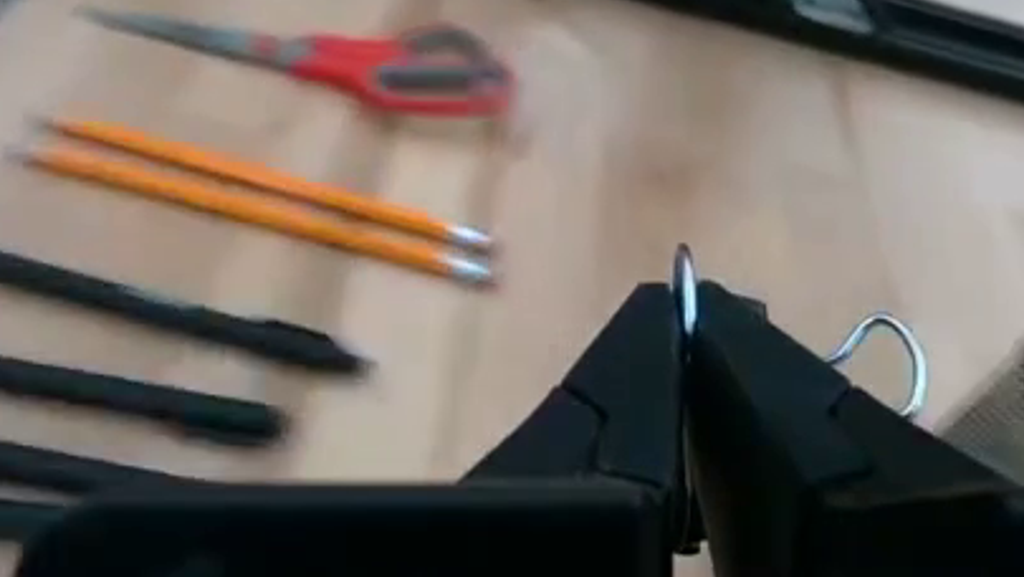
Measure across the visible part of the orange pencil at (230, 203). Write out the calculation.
Real size ≈ 17.5 cm
Edges: (35, 152), (492, 273)
Apparent size = sqrt((492 - 35)^2 + (273 - 152)^2) = 473 px
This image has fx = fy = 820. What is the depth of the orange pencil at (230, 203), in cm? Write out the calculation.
Distance = focal length * real size / apparent size = 820 * 17.5 / 473 = 30.3 cm
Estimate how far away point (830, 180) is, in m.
0.42
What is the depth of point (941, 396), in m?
0.34
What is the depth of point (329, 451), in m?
0.26
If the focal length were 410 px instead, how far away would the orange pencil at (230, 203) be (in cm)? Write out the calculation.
Distance = focal length * real size / apparent size = 410 * 17.5 / 473 = 15.2 cm
